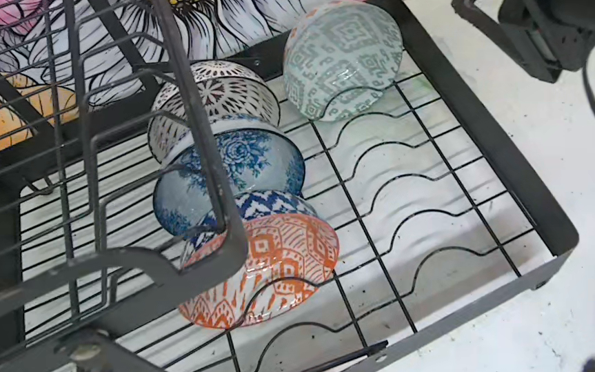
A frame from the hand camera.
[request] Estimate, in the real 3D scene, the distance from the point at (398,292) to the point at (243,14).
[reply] 31.2 cm
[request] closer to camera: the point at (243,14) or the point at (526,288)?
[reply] The point at (526,288)
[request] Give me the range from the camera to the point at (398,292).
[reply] 36.2 cm
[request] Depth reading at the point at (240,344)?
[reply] 37.5 cm
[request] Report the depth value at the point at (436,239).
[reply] 37.6 cm
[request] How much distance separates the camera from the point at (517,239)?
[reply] 36.1 cm
